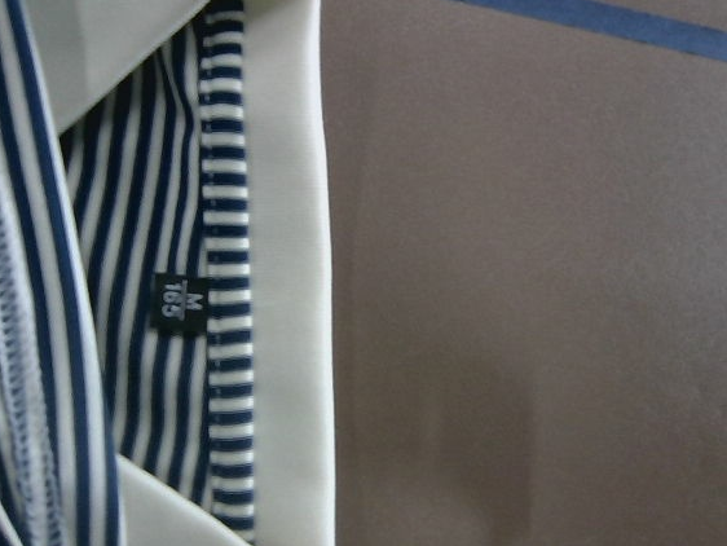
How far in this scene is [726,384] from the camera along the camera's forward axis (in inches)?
7.42

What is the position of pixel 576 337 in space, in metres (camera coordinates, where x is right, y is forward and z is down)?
(0.064, 0.179, 0.019)

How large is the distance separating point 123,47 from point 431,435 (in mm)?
129

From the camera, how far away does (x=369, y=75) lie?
0.555 feet

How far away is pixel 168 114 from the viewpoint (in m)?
0.155

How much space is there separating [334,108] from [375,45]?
0.022 metres

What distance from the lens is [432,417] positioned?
0.170 m

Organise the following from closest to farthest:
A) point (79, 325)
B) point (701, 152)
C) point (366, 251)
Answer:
point (79, 325), point (366, 251), point (701, 152)

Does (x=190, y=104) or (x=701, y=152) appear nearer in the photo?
(x=190, y=104)

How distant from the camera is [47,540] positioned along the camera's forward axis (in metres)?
0.136

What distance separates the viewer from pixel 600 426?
0.589 feet

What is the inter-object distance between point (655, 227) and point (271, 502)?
14.0 cm

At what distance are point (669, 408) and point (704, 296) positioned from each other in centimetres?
3.7

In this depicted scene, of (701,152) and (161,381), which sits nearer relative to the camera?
(161,381)

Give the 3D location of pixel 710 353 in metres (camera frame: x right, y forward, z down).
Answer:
(0.111, 0.188, 0.026)

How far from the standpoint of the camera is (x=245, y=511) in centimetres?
15.0

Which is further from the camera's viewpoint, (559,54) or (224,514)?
(559,54)

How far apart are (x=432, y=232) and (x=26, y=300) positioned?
0.338 feet

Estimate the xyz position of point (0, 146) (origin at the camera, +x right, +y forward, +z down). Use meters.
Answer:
(-0.081, 0.135, -0.028)

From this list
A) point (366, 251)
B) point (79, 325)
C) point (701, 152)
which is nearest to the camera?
point (79, 325)

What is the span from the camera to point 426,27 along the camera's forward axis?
0.173 meters

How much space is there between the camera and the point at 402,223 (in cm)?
17.0

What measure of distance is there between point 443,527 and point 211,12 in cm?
15.3
